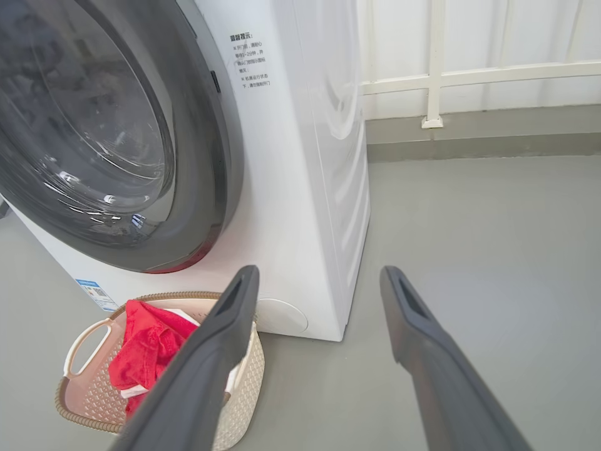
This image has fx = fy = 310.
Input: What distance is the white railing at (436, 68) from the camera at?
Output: 32.9 in
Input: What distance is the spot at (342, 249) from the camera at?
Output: 19.3 in
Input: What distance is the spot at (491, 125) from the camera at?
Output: 34.8 in
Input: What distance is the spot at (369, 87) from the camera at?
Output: 35.5 in
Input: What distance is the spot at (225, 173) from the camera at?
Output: 12.2 in
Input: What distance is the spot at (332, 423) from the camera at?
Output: 16.9 in
